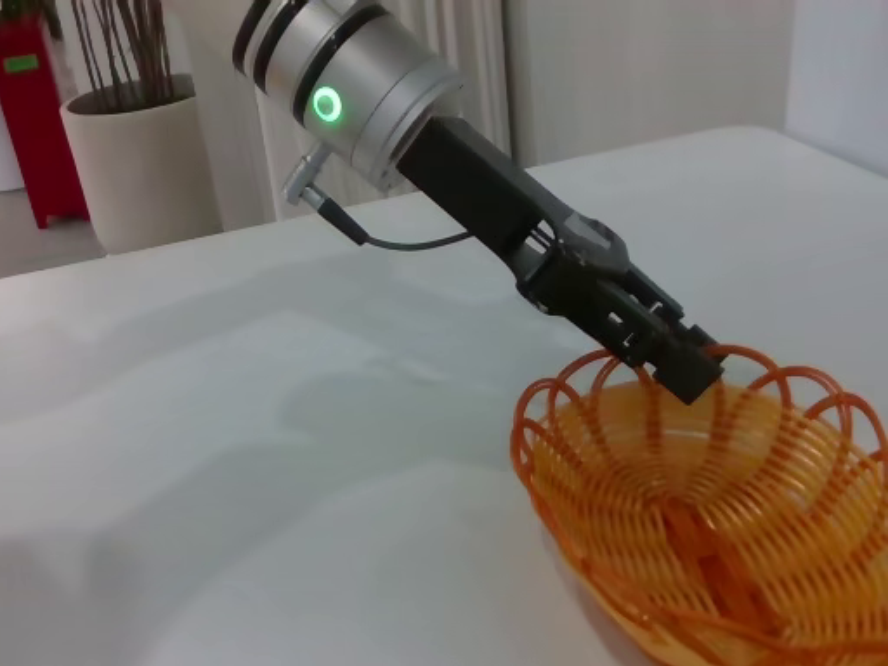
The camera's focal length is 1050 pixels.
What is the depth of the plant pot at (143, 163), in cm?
187.0
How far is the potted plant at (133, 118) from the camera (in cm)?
182.2
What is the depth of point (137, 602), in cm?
40.0
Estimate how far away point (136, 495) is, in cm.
46.7
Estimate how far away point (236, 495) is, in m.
0.455
